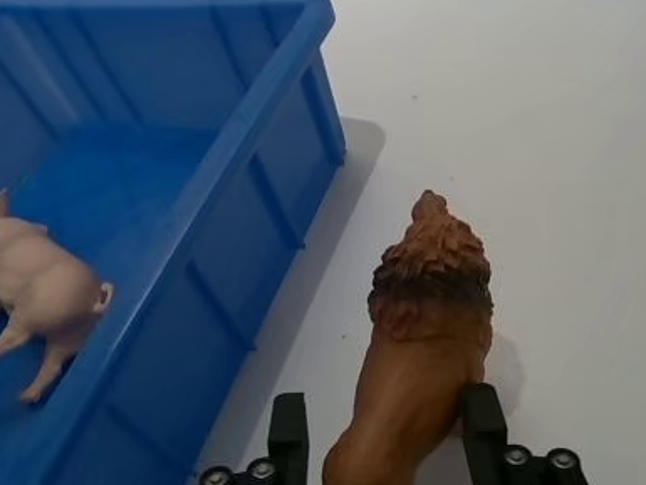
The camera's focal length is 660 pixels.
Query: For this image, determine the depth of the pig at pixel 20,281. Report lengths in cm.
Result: Roughly 24.4 cm.
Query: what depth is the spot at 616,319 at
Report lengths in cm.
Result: Around 21.3 cm.
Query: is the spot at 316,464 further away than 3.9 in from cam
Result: Yes
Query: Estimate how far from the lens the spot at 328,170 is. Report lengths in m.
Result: The camera is 0.281 m from the spot at 328,170.
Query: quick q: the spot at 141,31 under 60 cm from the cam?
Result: Yes
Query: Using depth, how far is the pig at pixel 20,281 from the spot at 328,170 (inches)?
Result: I get 4.9 in.
